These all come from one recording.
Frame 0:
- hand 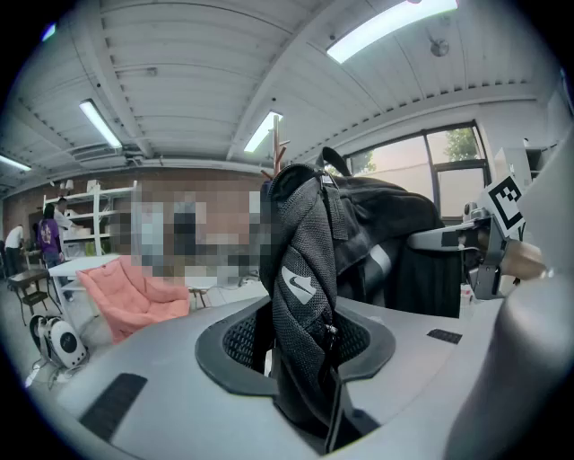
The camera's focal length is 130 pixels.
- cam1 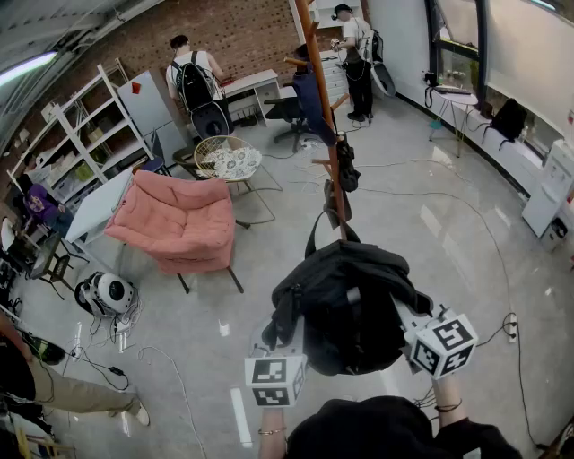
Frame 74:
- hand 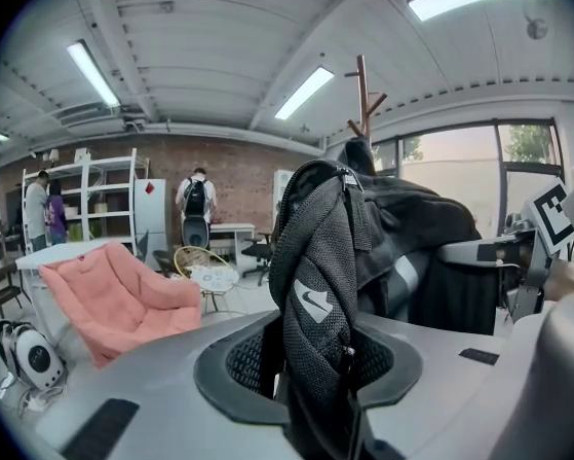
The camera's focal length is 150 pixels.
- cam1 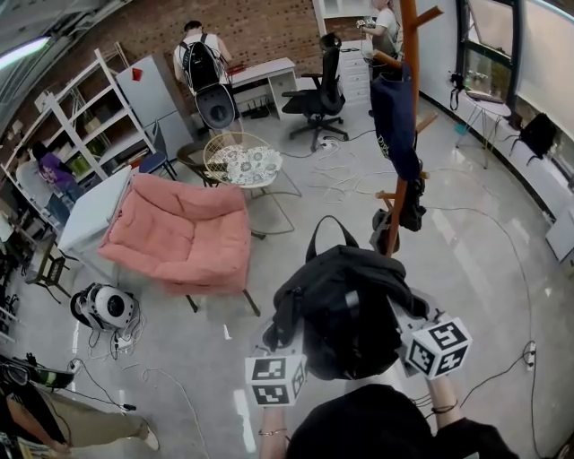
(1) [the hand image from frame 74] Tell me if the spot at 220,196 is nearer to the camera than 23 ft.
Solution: yes
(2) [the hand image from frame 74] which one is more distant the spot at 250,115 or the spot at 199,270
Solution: spot at 250,115
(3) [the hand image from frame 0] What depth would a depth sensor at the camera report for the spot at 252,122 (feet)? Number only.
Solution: 6.4
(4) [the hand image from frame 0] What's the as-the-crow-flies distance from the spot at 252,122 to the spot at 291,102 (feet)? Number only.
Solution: 2.6
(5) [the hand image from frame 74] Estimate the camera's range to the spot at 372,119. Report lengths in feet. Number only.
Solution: 7.3
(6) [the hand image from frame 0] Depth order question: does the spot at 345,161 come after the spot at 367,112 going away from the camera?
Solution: yes
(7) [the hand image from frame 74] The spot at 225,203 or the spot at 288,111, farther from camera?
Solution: spot at 225,203
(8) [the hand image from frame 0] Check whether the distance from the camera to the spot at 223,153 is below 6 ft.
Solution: no
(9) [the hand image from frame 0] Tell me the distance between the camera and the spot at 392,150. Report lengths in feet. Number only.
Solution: 6.4
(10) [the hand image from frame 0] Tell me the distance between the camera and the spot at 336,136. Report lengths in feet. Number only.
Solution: 8.0
